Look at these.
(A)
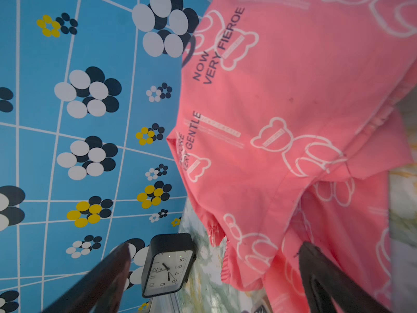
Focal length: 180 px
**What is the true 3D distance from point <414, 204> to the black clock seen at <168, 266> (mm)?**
424

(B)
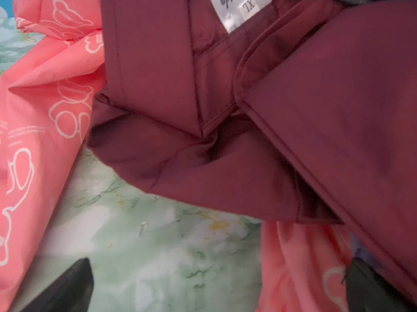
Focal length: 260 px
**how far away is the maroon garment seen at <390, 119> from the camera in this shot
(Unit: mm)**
87

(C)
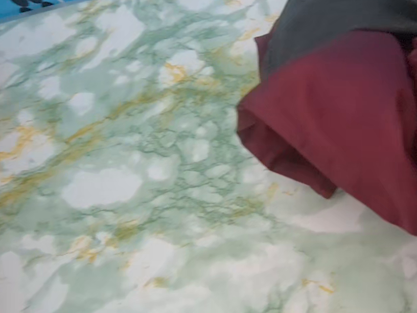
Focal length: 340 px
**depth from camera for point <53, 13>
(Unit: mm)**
537

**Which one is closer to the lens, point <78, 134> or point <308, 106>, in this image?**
point <308, 106>

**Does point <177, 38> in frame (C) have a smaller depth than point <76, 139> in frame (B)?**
no

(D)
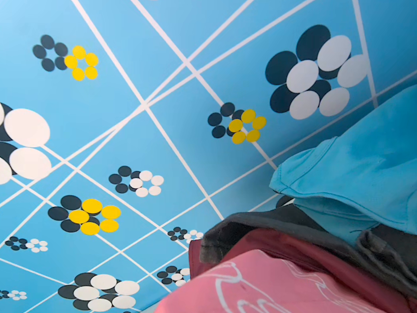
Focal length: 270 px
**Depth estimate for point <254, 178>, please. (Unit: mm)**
462

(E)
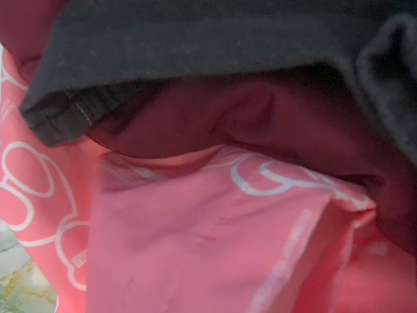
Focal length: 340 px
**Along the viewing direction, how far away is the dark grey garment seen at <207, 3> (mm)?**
111

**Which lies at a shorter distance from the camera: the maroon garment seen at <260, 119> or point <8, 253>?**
maroon garment seen at <260, 119>

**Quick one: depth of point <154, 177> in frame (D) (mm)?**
419

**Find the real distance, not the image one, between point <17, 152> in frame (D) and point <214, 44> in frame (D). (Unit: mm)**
295

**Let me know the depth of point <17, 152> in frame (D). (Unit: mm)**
342

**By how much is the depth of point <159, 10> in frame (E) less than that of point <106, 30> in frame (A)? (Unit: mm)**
244

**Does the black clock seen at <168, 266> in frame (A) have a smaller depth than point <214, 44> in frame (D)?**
no

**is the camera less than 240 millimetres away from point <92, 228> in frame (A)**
no

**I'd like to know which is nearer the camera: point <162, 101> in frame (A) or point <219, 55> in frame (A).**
point <219, 55> in frame (A)

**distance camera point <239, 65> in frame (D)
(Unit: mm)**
344

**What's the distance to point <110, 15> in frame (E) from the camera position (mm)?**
118

